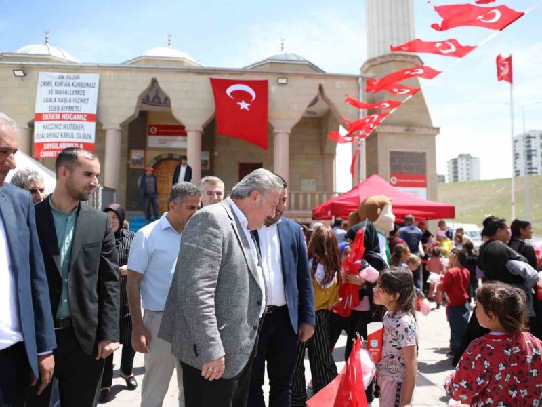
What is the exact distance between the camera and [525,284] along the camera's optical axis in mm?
4434

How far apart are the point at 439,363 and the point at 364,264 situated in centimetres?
228

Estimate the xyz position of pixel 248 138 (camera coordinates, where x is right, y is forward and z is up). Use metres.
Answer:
(-0.84, 16.04, 2.44)

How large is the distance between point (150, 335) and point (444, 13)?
696cm

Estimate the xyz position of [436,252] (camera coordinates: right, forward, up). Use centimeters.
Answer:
(387, 996, -115)

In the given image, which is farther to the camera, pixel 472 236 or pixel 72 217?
pixel 472 236

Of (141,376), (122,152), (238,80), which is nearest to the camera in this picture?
(141,376)

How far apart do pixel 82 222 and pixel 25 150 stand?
16.1 meters

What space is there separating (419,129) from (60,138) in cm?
1389

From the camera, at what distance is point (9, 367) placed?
200cm

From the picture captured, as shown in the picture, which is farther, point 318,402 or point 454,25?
point 454,25

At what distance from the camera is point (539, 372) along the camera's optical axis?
2406 mm

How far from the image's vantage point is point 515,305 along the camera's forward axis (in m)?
2.46

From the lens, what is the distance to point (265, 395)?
14.5 feet

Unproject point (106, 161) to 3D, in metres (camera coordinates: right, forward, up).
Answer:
(-6.40, 16.90, 1.63)

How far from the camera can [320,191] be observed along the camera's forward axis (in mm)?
19033

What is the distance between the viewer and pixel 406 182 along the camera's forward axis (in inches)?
690

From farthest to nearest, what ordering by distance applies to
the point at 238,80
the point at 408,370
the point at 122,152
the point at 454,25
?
the point at 122,152
the point at 238,80
the point at 454,25
the point at 408,370

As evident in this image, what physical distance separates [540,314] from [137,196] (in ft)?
60.0

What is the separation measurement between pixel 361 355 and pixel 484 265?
250 centimetres

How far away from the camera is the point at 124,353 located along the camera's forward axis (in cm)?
469

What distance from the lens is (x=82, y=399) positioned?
8.33 ft

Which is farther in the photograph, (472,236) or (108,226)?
(472,236)
